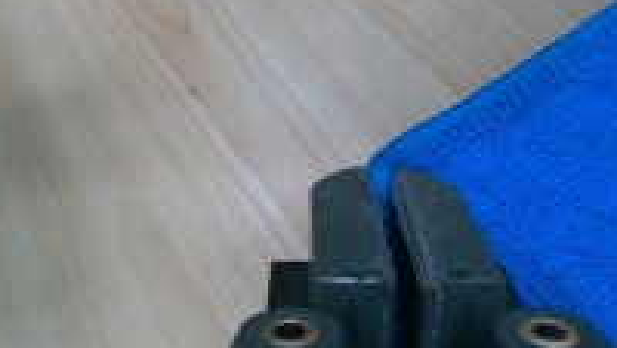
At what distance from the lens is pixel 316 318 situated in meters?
0.072

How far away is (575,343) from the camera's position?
0.066m

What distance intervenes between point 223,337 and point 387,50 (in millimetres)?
107

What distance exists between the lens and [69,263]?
0.182 m

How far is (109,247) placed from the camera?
0.605 feet

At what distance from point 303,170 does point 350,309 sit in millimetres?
119

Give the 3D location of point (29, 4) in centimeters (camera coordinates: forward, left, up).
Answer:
(24.4, 10.1, 6.1)

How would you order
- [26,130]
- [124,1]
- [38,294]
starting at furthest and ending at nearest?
[124,1] > [26,130] > [38,294]

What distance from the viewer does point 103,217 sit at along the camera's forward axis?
0.190 m

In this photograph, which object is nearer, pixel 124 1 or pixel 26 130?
pixel 26 130

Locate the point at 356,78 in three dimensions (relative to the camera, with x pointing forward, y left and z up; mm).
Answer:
(214, -15, 30)

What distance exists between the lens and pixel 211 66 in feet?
0.723

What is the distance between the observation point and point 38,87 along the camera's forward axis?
22.0 cm

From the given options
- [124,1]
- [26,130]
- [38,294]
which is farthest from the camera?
[124,1]

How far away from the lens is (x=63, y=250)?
18.5cm

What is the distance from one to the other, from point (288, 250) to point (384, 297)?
0.105 metres

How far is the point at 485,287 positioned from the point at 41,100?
0.181 meters

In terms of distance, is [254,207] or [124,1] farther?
[124,1]

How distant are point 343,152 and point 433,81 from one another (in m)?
0.039

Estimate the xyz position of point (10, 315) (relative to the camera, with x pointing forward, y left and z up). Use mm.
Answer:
(175, 77, -37)

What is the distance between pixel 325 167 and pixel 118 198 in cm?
6.0

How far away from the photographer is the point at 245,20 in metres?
0.232
